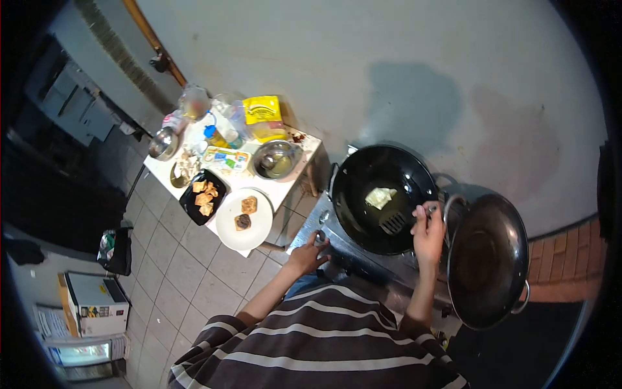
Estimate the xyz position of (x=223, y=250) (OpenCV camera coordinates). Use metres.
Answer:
(-0.691, 0.475, 1.494)

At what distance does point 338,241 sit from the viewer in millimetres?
588

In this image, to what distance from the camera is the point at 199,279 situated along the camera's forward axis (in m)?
1.393

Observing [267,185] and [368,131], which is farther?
[267,185]

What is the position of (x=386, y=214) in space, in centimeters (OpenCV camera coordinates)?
(23.5, 6.7, 56.3)

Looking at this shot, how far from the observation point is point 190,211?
79.7 centimetres

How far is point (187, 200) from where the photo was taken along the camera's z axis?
0.822 metres

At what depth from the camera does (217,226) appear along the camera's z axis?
0.768 m

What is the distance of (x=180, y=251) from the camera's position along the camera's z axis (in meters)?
1.480

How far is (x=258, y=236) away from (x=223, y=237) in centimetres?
15.0

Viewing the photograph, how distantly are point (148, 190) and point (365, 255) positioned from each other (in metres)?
2.280

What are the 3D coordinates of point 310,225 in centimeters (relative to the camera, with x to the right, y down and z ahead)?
(0.8, 12.3, 73.6)

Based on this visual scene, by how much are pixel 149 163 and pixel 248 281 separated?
1.104 metres

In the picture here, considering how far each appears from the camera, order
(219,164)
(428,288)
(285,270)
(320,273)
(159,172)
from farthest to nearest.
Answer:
(159,172) > (219,164) > (320,273) > (285,270) > (428,288)

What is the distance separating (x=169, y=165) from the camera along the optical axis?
91.7cm

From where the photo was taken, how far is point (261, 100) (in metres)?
0.701

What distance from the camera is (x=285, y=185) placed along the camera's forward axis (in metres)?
0.828

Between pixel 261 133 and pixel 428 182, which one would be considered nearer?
pixel 428 182

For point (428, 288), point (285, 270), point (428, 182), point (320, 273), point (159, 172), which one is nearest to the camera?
point (428, 288)

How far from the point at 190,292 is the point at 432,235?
1798mm

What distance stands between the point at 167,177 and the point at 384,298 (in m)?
1.188

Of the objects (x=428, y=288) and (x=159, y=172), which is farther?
(x=159, y=172)

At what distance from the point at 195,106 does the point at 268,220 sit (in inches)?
32.33
